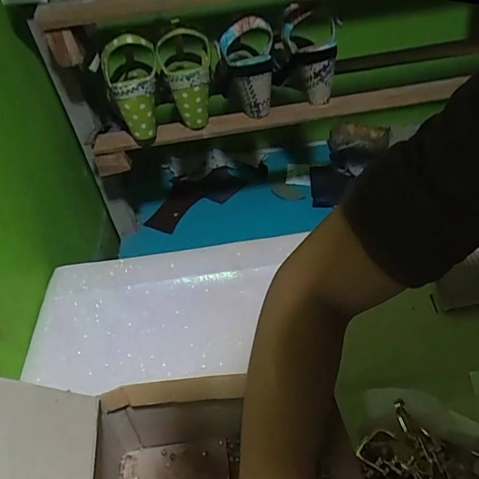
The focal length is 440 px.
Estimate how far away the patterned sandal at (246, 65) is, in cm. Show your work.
Opposite edges: (252, 15), (250, 117)
Physical size: about 15.4 cm
Apparent size = sqrt((252 - 250)^2 + (117 - 15)^2) = 102 px
Distance = focal length * physical size / apparent size = 440 * 15.4 / 102 = 66.4 cm
